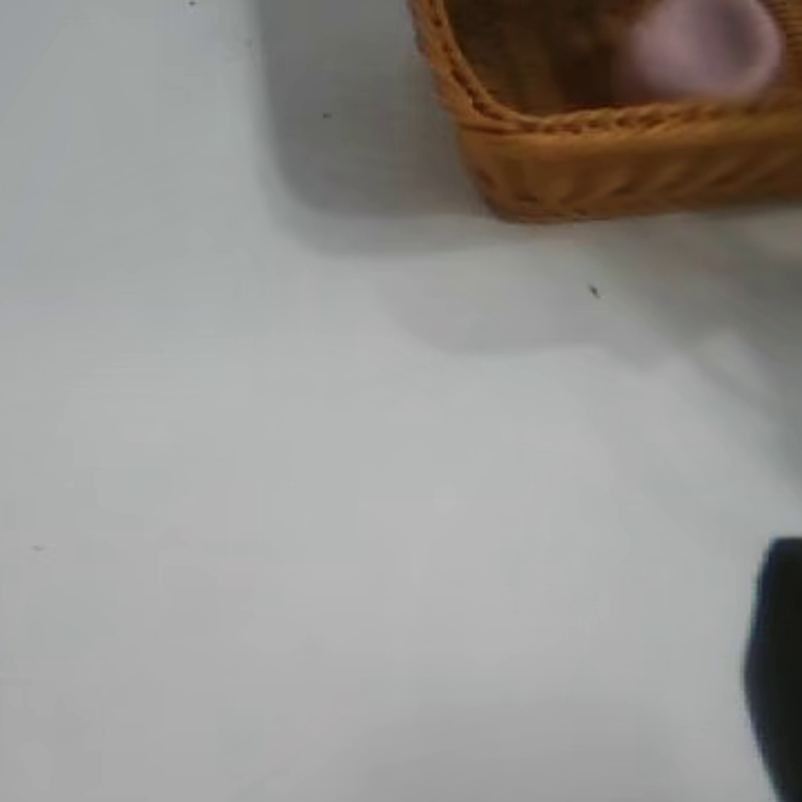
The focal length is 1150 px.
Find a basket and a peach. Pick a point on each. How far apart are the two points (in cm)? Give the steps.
Basket: at (693, 154), depth ≈ 39.4 cm
Peach: at (698, 41), depth ≈ 43.7 cm
Difference across the image ≈ 5.2 cm
Depth difference = 43.7 - 39.4 = 4.3 cm
Distance = √(difference across the image² + depth difference²) = √(5.2² + 4.3²) = 6.7 cm
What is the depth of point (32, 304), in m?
0.414
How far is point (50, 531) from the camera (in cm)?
36.4
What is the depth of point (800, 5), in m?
0.509
